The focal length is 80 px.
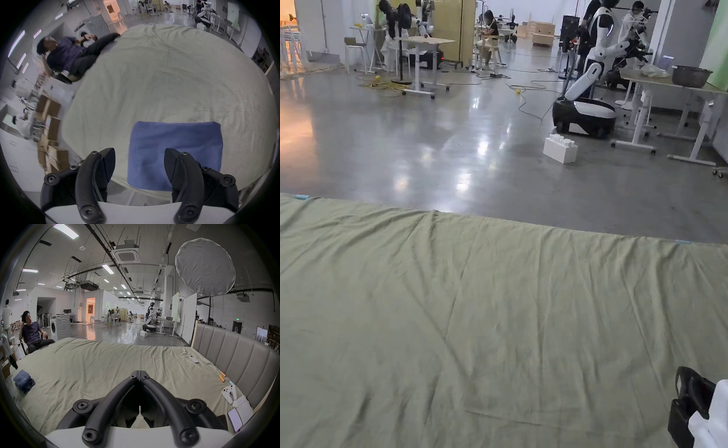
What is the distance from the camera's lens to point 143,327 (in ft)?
13.41

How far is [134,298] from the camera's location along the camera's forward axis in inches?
277.02

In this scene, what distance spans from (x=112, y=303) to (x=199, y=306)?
30.407ft

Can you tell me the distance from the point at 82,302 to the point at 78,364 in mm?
8083

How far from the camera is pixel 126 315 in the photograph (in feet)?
23.34

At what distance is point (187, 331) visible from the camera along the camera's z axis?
2.80m

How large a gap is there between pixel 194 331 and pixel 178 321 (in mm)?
2743

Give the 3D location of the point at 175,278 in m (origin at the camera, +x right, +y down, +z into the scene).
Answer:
(2.709, -4.394, 4.921)

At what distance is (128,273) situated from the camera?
5.83 metres

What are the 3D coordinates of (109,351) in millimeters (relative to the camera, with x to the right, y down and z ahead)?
(-303, 156, 784)

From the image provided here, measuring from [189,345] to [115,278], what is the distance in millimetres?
7521

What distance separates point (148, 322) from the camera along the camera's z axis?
4.15m

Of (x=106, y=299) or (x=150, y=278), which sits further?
(x=106, y=299)

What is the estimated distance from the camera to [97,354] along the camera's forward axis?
2.267 ft

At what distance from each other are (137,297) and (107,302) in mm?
2806

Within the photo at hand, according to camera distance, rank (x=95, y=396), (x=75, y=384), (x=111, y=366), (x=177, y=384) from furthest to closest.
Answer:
(x=111, y=366), (x=177, y=384), (x=75, y=384), (x=95, y=396)

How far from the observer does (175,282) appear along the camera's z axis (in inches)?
197.66

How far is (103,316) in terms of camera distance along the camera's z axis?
21.359ft

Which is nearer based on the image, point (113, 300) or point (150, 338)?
point (150, 338)

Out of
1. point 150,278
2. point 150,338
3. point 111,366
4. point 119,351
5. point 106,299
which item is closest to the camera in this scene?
point 111,366

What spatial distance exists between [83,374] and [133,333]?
11.314ft

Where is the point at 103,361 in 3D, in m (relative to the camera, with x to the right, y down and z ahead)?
(-0.296, 0.201, 0.603)
